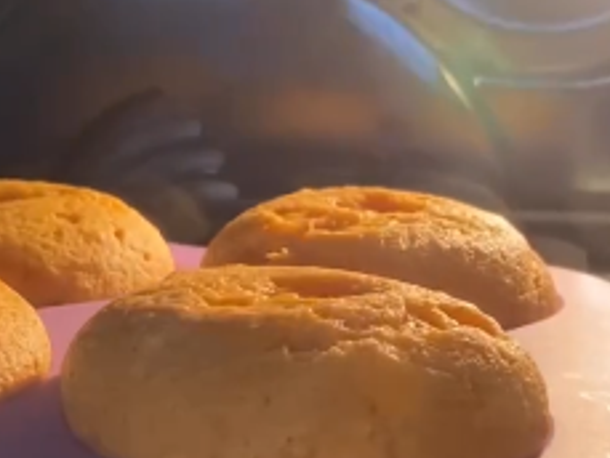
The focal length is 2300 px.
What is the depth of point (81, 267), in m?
0.482
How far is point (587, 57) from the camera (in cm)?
50.2
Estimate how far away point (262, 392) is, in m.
0.375
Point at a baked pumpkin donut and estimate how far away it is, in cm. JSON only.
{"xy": [302, 384], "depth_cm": 37.2}
